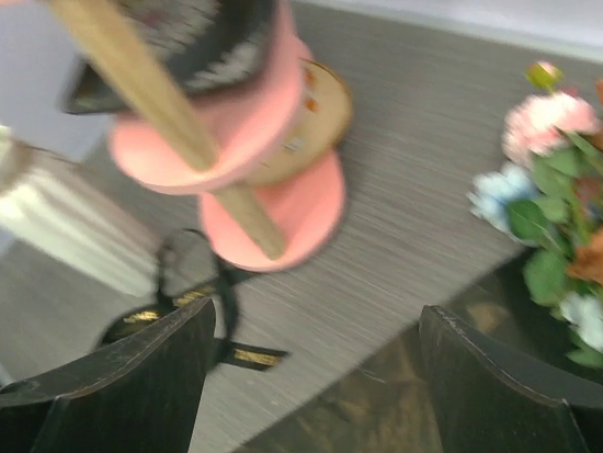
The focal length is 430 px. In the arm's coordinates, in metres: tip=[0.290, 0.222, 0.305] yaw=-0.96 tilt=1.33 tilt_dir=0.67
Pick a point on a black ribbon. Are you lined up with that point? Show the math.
Black ribbon: at (251, 357)
Where the gripper would land if lowered straight down: (398, 411)
Gap right in the image ≈ -0.154 m
Gap up in the image ≈ 0.061 m
Image right, in the arm's axes = (cos(yaw), sin(yaw)) = (cos(-0.96), sin(-0.96)) = (0.574, -0.819)
Image up, in the arm's axes = (-sin(yaw), cos(yaw)) = (0.819, 0.574)
Move = gap right * image right + gap up * image up = -0.154 * (0.574, -0.819) + 0.061 * (0.819, 0.574) = (-0.038, 0.161) m
Goal = tip + move = (0.290, 0.222) + (-0.038, 0.161) = (0.252, 0.383) m
Length of the move = sqrt((-0.038)^2 + 0.161^2) = 0.165 m
Lined up (within 0.02 m)? 0.165 >= 0.02, so no
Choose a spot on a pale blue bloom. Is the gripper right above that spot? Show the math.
Pale blue bloom: at (498, 189)
Where the gripper would land if lowered straight down: (398, 411)
Gap right in the image ≈ 0.118 m
Gap up in the image ≈ 0.205 m
Image right, in the arm's axes = (cos(yaw), sin(yaw)) = (cos(-0.96), sin(-0.96)) = (0.574, -0.819)
Image up, in the arm's axes = (-sin(yaw), cos(yaw)) = (0.819, 0.574)
Move = gap right * image right + gap up * image up = 0.118 * (0.574, -0.819) + 0.205 * (0.819, 0.574) = (0.236, 0.021) m
Goal = tip + move = (0.290, 0.222) + (0.236, 0.021) = (0.526, 0.243) m
Length of the move = sqrt(0.236^2 + 0.021^2) = 0.237 m
Lined up (within 0.02 m)? 0.237 >= 0.02, so no
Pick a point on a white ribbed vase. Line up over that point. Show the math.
White ribbed vase: at (30, 191)
Where the gripper would land if lowered straight down: (398, 411)
Gap right in the image ≈ -0.283 m
Gap up in the image ≈ 0.165 m
Image right, in the arm's axes = (cos(yaw), sin(yaw)) = (cos(-0.96), sin(-0.96)) = (0.574, -0.819)
Image up, in the arm's axes = (-sin(yaw), cos(yaw)) = (0.819, 0.574)
Move = gap right * image right + gap up * image up = -0.283 * (0.574, -0.819) + 0.165 * (0.819, 0.574) = (-0.027, 0.326) m
Goal = tip + move = (0.290, 0.222) + (-0.027, 0.326) = (0.263, 0.548) m
Length of the move = sqrt((-0.027)^2 + 0.326^2) = 0.327 m
Lined up before moving (within 0.02 m)? 0.327 >= 0.02, so no
